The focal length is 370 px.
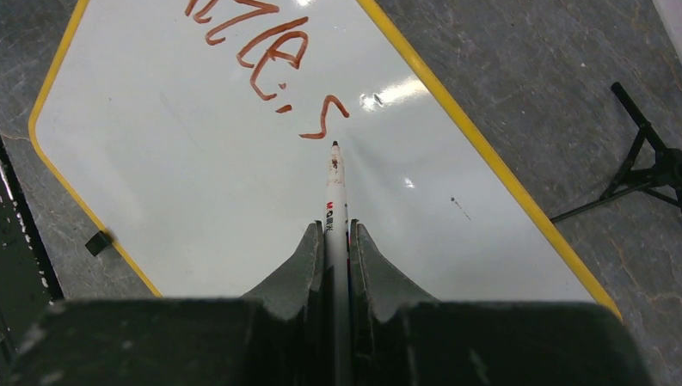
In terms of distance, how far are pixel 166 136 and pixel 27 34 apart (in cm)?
22.1

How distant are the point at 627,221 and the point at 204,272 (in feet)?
1.436

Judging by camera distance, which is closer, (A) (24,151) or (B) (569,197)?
(A) (24,151)

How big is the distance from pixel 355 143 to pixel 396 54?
0.049m

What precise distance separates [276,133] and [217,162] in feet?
0.165

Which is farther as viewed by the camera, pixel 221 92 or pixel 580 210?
pixel 580 210

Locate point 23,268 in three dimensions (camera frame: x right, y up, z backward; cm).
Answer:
(-27.6, -6.6, -32.3)

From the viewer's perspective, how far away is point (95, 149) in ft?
0.915

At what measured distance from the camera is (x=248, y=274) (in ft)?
0.864

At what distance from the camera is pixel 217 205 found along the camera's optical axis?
253mm

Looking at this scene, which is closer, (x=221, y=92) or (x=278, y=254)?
(x=221, y=92)

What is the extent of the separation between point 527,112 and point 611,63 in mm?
126

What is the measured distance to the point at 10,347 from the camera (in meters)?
0.317

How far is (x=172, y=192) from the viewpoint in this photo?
26.4 centimetres

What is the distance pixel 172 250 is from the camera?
11.22 inches

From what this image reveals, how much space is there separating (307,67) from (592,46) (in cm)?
39.1

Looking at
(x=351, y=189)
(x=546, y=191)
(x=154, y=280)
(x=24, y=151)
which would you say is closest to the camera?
(x=351, y=189)

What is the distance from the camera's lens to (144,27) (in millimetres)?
226

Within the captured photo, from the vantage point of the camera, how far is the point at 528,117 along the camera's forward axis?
0.399 meters

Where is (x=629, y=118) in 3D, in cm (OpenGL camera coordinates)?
(32.9, 8.5, -41.7)

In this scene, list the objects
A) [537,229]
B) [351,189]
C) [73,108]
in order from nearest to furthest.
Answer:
[537,229], [351,189], [73,108]

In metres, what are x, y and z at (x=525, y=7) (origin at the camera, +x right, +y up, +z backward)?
(0.207, 0.209, -0.411)

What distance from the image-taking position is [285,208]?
0.232 metres
